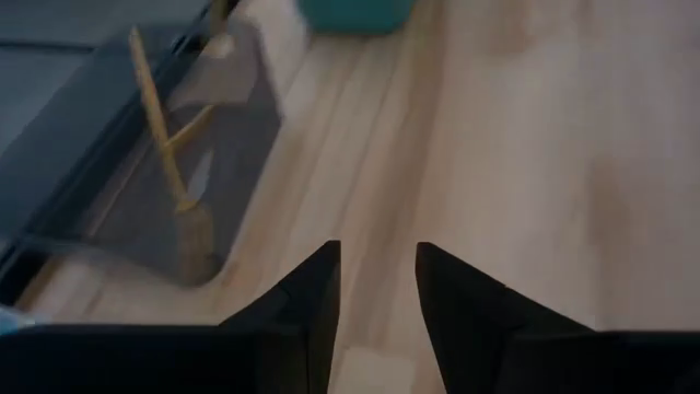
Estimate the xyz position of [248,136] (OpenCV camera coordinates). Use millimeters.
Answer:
(-85, -53, 291)

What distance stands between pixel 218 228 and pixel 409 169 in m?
0.146

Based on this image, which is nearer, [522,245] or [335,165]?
[522,245]

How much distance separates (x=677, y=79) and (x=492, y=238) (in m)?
0.202

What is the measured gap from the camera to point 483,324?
0.065 m

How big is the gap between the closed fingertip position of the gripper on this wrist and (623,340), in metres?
0.076

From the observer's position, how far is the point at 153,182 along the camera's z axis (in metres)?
0.301

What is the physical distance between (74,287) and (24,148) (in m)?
0.107

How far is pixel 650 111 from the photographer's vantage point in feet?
0.849

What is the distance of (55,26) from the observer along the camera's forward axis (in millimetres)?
2419

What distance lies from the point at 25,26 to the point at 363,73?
3330mm

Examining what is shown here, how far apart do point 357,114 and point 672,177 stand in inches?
8.93

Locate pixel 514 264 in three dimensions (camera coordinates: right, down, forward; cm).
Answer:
(10.0, 3.9, 21.7)

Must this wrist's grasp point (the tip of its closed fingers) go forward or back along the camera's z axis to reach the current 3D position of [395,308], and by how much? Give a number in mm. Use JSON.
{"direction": "forward", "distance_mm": 105}

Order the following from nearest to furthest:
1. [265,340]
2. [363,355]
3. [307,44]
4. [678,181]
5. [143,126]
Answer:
[265,340], [363,355], [678,181], [143,126], [307,44]

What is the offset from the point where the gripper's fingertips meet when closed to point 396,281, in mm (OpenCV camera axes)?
(18, 32, 113)

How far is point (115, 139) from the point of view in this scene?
317 mm

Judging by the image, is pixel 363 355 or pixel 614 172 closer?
pixel 363 355

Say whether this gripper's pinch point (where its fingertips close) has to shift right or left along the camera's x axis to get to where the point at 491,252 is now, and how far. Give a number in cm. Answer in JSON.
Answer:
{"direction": "right", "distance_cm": 7.8}

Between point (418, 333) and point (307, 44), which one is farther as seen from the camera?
point (307, 44)

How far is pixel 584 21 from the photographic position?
32.1cm

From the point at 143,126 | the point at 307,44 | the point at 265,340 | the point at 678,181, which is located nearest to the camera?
the point at 265,340

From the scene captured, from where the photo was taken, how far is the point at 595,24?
0.317 metres

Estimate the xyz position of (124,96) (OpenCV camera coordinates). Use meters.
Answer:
(-0.213, -0.097, 0.327)

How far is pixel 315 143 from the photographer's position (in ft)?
0.970

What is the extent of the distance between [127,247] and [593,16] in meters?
0.447

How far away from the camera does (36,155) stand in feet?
0.855
